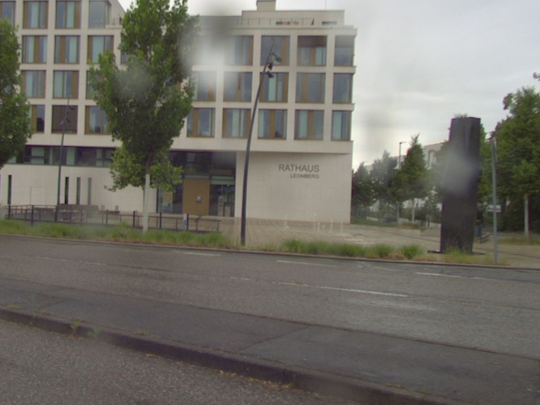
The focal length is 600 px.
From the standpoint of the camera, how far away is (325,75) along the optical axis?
5531cm

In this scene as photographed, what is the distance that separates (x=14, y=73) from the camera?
70.6 ft

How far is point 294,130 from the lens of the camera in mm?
55477

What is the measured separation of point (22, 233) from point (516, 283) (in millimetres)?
14491

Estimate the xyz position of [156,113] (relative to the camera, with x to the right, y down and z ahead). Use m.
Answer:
(-3.55, -2.71, 18.44)

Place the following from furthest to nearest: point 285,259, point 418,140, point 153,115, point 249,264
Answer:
point 418,140, point 153,115, point 285,259, point 249,264

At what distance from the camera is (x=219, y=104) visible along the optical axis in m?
54.9

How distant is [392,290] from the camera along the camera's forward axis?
9.78m

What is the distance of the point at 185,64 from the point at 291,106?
36.9 m

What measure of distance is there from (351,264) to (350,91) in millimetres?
43220

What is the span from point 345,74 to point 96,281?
48381 mm

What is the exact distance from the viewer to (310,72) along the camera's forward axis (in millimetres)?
55223

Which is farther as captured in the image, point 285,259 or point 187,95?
point 187,95

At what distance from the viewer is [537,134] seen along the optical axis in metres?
33.2

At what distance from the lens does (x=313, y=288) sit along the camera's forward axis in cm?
963

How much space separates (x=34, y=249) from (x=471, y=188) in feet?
53.9

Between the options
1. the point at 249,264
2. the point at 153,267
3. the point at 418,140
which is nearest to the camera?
the point at 153,267

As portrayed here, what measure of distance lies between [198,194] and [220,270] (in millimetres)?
46712

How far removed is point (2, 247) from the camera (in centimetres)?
1520

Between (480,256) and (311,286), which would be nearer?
(311,286)

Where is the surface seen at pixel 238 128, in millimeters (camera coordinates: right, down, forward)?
(-2952, -6617, 55196)

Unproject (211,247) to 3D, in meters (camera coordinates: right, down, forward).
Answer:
(-1.67, 1.22, 16.77)

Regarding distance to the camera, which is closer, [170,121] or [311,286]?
[311,286]
